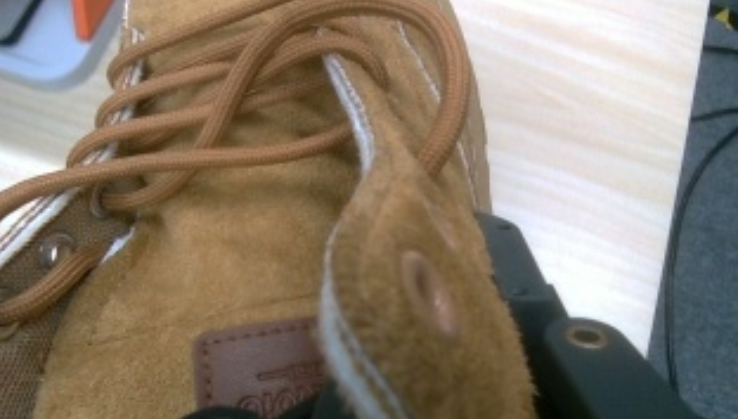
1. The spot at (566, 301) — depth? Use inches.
Somewhere near 11.0 inches.
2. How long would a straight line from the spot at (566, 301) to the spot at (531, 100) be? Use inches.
Roughly 4.9 inches in a straight line.
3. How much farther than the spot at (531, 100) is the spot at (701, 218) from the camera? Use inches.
Close to 26.9 inches.
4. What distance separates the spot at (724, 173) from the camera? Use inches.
Roughly 40.4 inches.
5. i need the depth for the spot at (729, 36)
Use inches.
That's 44.3 inches.
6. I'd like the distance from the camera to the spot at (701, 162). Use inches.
Estimated at 40.7 inches.
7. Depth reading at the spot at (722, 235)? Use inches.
Roughly 38.9 inches.
